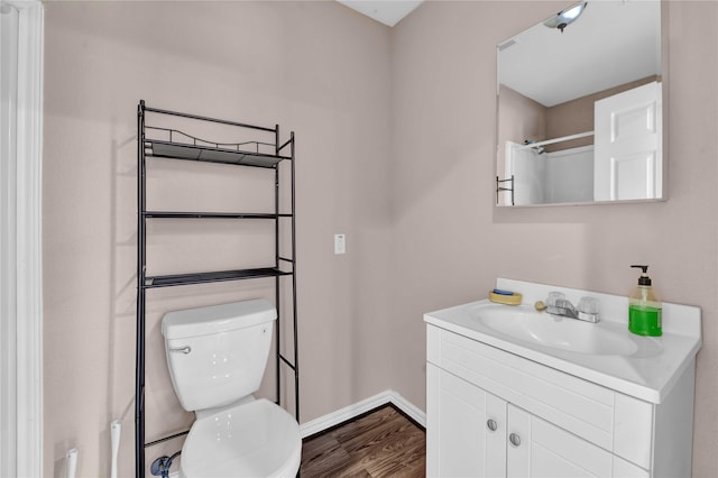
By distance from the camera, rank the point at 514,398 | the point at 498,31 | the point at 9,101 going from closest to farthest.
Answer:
the point at 514,398 → the point at 9,101 → the point at 498,31

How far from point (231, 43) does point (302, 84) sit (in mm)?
386

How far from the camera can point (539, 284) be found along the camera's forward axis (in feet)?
4.50

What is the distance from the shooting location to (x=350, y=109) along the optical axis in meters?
1.97

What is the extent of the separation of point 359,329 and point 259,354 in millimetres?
728

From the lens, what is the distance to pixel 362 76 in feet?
6.66

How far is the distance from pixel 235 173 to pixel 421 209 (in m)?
1.04

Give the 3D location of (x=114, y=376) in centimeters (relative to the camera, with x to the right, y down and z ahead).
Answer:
(-101, 57, 135)

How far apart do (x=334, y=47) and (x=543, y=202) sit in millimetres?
1437

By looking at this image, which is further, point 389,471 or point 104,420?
point 389,471

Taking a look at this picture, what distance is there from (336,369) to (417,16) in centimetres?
215

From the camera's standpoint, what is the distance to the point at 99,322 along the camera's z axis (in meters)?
1.32

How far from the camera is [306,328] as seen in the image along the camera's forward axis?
72.1 inches

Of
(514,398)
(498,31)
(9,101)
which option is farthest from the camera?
(498,31)

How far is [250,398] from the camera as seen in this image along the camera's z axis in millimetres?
1478

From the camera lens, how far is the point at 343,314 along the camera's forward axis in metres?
1.97

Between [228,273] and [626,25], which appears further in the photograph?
[228,273]

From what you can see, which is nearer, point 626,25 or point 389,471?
point 626,25

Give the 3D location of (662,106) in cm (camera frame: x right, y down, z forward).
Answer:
(96, -42, 103)

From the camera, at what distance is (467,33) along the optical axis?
65.0 inches

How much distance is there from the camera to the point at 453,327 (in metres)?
1.16

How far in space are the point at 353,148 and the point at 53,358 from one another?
1694 mm

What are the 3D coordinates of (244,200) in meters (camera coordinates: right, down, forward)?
(-0.57, -0.19, 1.62)
